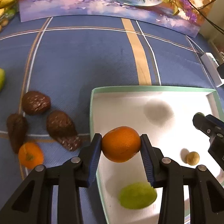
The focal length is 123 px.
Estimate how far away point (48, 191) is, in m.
0.052
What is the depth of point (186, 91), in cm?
21.7
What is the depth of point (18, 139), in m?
0.115
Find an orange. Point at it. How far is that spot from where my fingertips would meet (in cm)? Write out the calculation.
Where the fingertips would meet: pixel (118, 136), depth ≈ 13.1 cm
Orange: pixel (120, 144), depth ≈ 10.0 cm
Ahead = object depth - fingertip depth = 10.0 - 13.1 = -3.1 cm
Right of the fingertips ≈ 0.2 cm
Down from the fingertips ≈ -0.1 cm
Total distance = √(ahead² + right² + down²) = √((-3.1)² + 0.2² + (-0.1)²) = 3.1 cm
